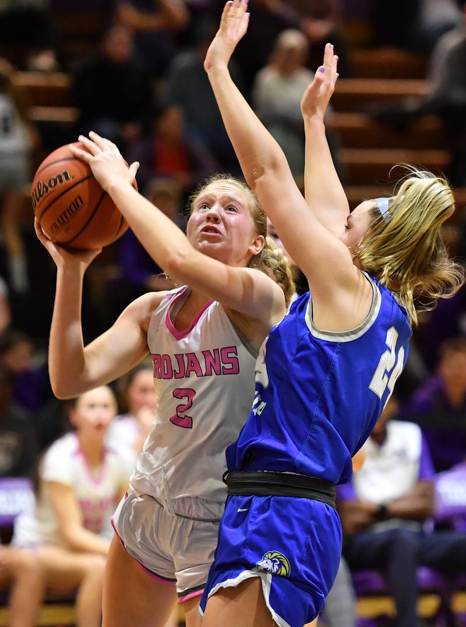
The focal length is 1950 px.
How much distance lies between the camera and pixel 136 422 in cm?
1192

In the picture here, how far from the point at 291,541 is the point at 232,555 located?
0.17 metres

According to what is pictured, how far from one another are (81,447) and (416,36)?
13.2 m

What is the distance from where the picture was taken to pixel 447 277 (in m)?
5.71

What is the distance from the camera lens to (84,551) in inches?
416

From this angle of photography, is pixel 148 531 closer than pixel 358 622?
Yes

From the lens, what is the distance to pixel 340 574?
10.6 meters

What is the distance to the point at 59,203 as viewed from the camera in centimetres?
585

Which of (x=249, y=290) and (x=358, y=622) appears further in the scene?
(x=358, y=622)

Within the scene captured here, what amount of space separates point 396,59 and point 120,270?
848 cm

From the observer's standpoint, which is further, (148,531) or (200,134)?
(200,134)

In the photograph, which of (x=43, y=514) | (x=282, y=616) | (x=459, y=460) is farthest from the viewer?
(x=459, y=460)

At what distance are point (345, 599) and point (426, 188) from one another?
17.4 feet

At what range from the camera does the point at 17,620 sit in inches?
407

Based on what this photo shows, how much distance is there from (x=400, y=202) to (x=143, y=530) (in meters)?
1.35

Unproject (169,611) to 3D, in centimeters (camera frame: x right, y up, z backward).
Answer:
(-21, -97, -636)

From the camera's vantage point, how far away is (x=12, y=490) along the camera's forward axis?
1163 cm

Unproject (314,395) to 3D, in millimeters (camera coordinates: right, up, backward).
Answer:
(219, -218, -5211)

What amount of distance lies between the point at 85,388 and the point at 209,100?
12570 millimetres

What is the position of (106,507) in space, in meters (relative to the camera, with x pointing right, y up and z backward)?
(-0.72, -1.10, -11.06)

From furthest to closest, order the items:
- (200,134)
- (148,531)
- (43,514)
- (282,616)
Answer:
(200,134), (43,514), (148,531), (282,616)

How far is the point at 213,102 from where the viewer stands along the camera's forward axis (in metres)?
18.5

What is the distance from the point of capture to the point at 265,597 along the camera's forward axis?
5.04 metres
